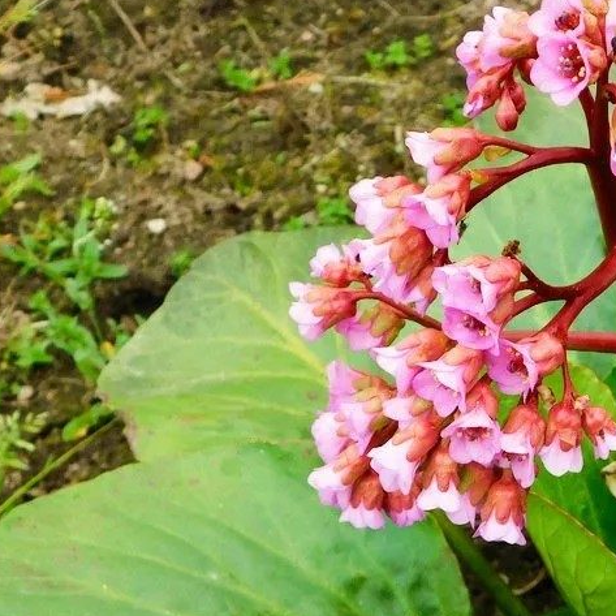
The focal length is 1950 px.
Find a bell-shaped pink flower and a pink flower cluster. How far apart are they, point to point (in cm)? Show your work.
Bell-shaped pink flower: at (444, 149), depth ≈ 51.4 cm
Pink flower cluster: at (434, 365), depth ≈ 51.1 cm
Difference in the image plane ≈ 5.7 cm
Depth difference = 51.4 - 51.1 = 0.3 cm
Straight-line distance = sqrt(difference in the image plane^2 + depth difference^2) = sqrt(5.7^2 + 0.3^2) = 5.7 cm
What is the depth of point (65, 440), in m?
0.917
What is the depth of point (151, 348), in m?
0.778
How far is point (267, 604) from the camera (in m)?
0.655
